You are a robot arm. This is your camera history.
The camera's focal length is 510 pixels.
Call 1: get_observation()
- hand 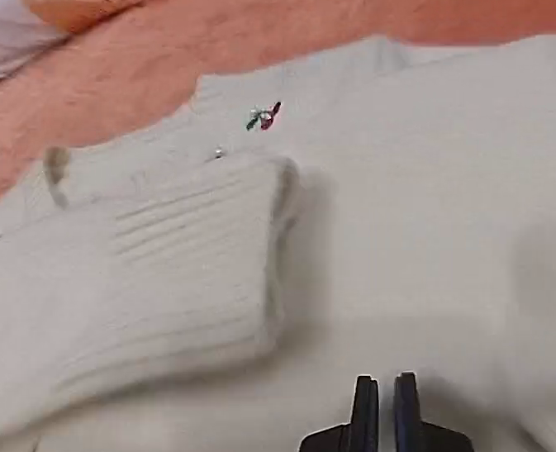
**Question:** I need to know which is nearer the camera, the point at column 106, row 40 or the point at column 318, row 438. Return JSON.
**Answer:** {"answer": "point at column 318, row 438"}

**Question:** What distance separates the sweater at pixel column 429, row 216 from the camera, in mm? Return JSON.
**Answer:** {"answer_mm": 155}

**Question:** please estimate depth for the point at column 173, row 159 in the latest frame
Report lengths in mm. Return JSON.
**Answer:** {"answer_mm": 278}

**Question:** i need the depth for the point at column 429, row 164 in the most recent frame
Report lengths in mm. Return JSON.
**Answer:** {"answer_mm": 169}

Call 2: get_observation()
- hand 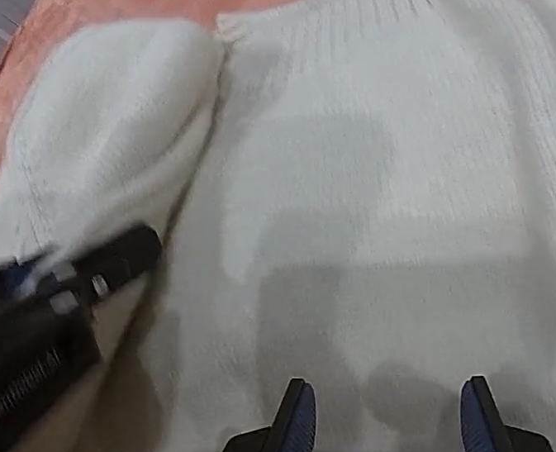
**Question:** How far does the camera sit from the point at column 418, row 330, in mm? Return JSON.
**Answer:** {"answer_mm": 141}

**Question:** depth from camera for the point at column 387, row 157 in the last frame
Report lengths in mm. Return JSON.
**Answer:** {"answer_mm": 170}

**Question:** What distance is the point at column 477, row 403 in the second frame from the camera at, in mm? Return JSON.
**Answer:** {"answer_mm": 95}

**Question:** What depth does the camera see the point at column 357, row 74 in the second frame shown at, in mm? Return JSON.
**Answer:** {"answer_mm": 195}

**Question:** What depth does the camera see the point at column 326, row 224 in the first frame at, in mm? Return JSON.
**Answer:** {"answer_mm": 178}

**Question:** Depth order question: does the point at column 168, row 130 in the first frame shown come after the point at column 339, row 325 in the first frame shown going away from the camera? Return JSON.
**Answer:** {"answer": true}

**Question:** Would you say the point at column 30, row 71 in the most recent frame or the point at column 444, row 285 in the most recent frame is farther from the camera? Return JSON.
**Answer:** {"answer": "point at column 30, row 71 in the most recent frame"}

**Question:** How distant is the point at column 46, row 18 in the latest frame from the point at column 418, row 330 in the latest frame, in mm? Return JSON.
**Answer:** {"answer_mm": 843}

